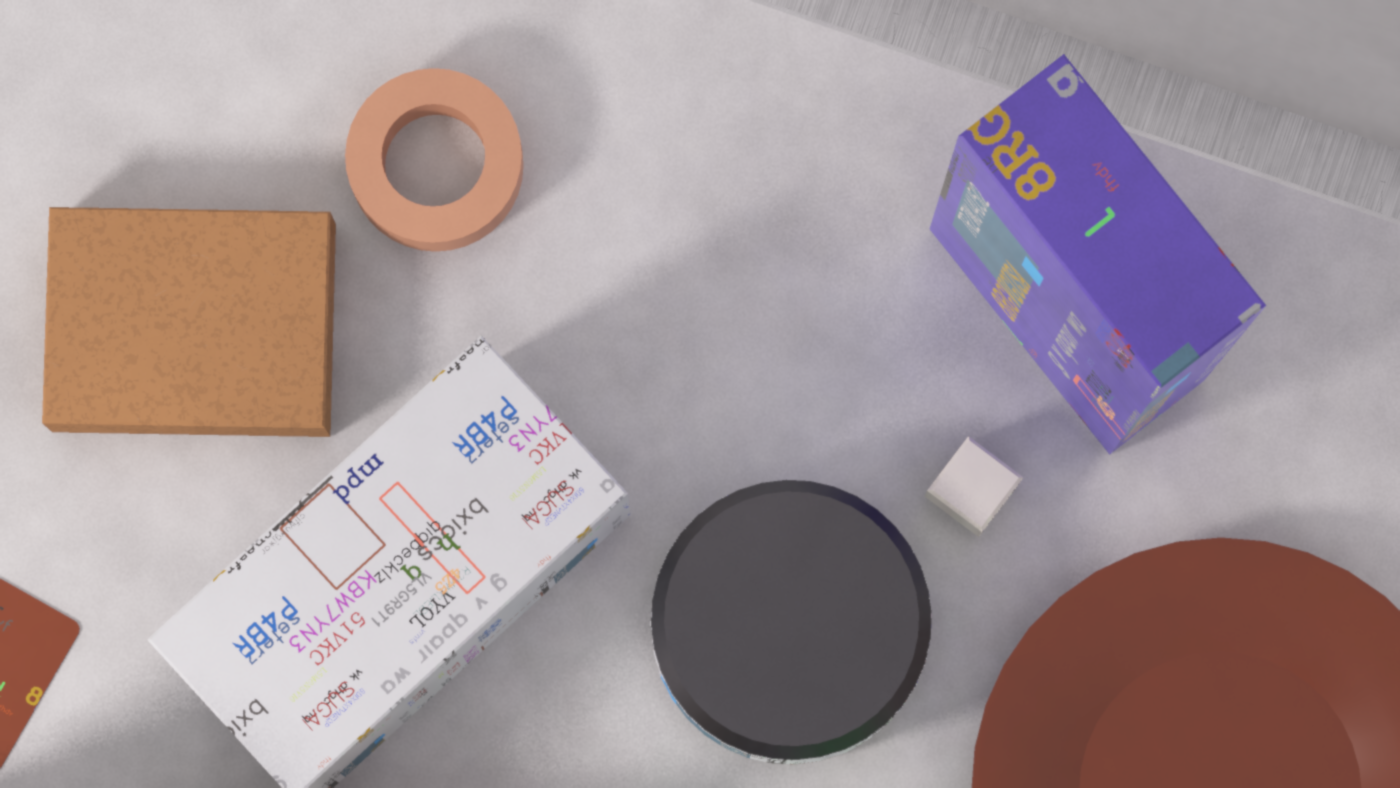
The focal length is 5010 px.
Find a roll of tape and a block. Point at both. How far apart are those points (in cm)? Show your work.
Roll of tape: at (408, 107), depth ≈ 154.7 cm
Block: at (973, 486), depth ≈ 153.3 cm
Difference across the image ≈ 20.9 cm
Depth difference = 154.7 - 153.3 = 1.4 cm
Distance = √(difference across the image² + depth difference²) = √(20.9² + 1.4²) = 20.9 cm
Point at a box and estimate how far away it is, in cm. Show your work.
Pixel: (393, 572)
Edge pixels: (226, 726), (560, 421)
Span in the image = √((560 - 226)² + (726 - 421)²) = 452 px
True span ≈ 13.3 cm
Distance = focal length · true span / span in the image = 5010 · 13.3 / 452 = 147.4 cm
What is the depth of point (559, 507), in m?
1.484
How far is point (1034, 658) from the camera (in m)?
1.530
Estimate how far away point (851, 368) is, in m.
1.557
